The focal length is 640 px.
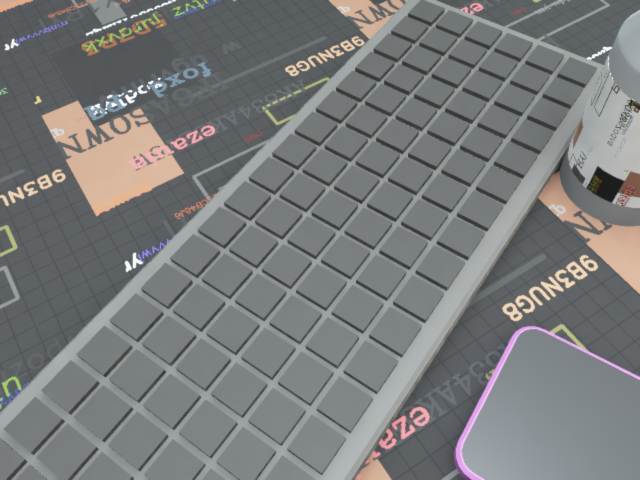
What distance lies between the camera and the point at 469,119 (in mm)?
335

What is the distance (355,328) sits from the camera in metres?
0.272

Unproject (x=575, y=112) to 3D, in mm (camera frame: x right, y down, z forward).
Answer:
(135, -67, 339)

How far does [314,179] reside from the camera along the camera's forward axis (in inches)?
12.54

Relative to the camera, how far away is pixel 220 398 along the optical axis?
0.833 ft

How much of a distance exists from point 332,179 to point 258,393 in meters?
0.113

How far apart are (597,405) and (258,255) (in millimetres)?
155

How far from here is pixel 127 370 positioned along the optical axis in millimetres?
262

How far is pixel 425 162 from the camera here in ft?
1.049

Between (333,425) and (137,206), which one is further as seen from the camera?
(137,206)

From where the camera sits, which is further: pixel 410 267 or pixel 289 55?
pixel 289 55

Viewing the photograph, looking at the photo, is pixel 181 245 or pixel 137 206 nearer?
pixel 181 245

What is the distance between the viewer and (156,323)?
0.277 metres

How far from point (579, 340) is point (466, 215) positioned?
2.91 inches

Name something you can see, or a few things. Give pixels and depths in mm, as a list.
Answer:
- keyboard (315,270): 286 mm

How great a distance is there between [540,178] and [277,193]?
12.9cm

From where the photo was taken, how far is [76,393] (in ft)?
0.843

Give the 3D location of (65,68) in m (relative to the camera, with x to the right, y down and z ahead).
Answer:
(-0.154, -0.104, 0.390)
